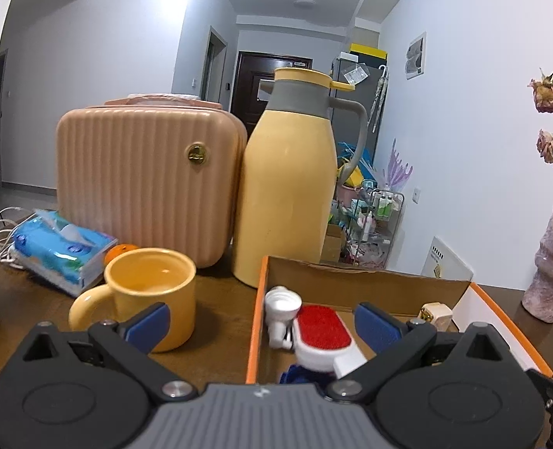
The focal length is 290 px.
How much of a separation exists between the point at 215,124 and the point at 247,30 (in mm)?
4716

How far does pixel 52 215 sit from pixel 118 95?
2655 millimetres

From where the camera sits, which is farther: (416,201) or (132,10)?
(132,10)

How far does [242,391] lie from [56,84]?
3683mm

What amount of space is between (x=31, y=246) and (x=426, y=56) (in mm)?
2311

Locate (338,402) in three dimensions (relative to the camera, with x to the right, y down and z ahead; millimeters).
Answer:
(14, 40, 55)

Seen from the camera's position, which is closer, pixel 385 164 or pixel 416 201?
pixel 416 201

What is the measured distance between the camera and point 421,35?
5.465ft

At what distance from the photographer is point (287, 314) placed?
0.306 metres

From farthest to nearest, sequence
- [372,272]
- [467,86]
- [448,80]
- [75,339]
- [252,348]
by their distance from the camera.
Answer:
[448,80]
[467,86]
[372,272]
[252,348]
[75,339]

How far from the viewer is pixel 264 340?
1.020ft

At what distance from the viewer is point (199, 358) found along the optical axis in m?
0.271

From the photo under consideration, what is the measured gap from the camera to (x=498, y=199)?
3.006 ft

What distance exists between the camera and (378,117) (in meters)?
2.721

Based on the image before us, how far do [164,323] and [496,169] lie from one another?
1.297 metres

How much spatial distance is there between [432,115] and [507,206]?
96.1 cm

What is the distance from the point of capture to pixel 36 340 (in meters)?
0.065

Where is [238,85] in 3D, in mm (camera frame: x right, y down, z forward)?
(-591, -2261, 4317)

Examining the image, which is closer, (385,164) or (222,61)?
(385,164)

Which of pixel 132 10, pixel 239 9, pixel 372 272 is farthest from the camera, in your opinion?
pixel 239 9

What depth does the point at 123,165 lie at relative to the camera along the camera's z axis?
36.7 centimetres

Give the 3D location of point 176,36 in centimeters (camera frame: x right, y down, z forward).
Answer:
(-89.5, -174.3, 214.7)

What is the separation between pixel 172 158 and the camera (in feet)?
1.193
